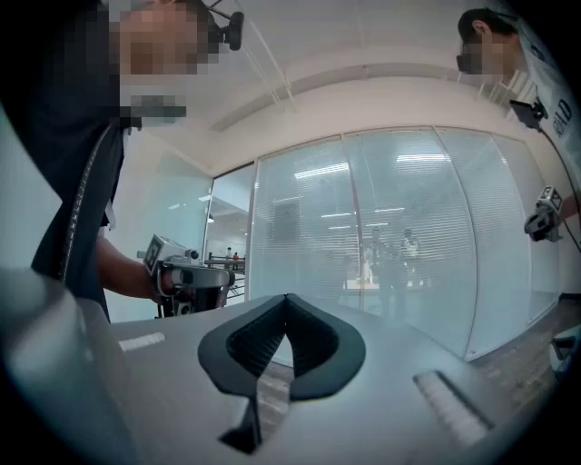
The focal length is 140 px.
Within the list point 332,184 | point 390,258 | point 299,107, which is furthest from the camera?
point 299,107

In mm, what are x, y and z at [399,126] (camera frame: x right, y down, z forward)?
(1175, -1104, 1012)

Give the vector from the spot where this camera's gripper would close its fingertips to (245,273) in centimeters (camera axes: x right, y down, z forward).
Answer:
(-46.3, 41.3, 126.8)

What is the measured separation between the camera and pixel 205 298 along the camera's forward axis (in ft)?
0.65

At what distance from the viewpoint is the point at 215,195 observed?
2038 millimetres

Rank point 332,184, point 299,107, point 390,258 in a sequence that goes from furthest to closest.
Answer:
point 299,107, point 332,184, point 390,258

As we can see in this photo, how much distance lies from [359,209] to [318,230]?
1.329ft

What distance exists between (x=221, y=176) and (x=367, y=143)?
205.4cm

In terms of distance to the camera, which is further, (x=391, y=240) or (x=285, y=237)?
(x=285, y=237)

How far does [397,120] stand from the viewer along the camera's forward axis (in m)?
1.03

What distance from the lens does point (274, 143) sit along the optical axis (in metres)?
1.61

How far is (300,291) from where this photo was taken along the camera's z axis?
114.1 cm

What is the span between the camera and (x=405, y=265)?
2.775 ft

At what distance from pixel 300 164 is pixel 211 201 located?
1535 millimetres

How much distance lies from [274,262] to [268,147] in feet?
4.79

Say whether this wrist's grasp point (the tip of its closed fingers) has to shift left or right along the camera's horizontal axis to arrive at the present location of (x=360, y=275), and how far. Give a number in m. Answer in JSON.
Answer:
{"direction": "right", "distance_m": 0.563}

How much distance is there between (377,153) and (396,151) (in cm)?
20.0

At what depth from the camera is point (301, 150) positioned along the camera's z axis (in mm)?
1471

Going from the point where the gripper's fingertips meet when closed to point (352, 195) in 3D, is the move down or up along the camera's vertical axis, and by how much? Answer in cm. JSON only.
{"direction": "up", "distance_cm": 35.8}

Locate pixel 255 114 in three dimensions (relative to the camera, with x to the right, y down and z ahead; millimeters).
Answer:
(-619, -2076, 2001)

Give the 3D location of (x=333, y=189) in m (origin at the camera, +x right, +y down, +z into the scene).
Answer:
(0.412, -0.383, 1.229)

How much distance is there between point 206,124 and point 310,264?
295.1 cm

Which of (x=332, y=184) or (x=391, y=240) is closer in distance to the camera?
(x=391, y=240)

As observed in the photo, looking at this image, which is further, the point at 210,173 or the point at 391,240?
the point at 210,173

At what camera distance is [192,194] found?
5.586 feet

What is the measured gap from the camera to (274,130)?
1.69 meters

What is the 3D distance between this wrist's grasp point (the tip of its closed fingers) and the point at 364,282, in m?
1.08
